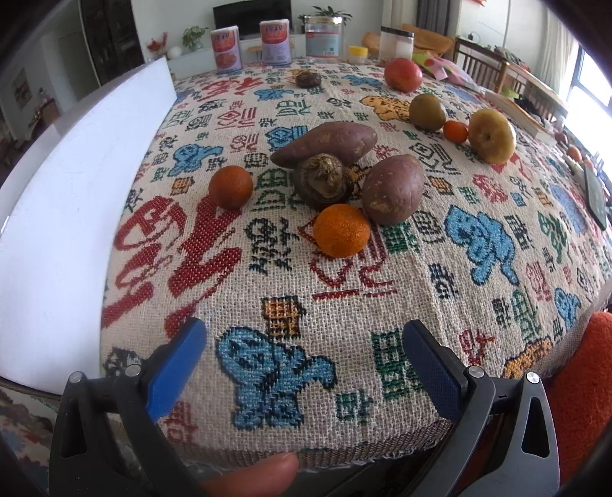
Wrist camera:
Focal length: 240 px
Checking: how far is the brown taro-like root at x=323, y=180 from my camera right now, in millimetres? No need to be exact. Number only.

144

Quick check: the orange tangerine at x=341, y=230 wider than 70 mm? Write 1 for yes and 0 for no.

0

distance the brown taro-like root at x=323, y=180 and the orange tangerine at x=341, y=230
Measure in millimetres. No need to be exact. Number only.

39

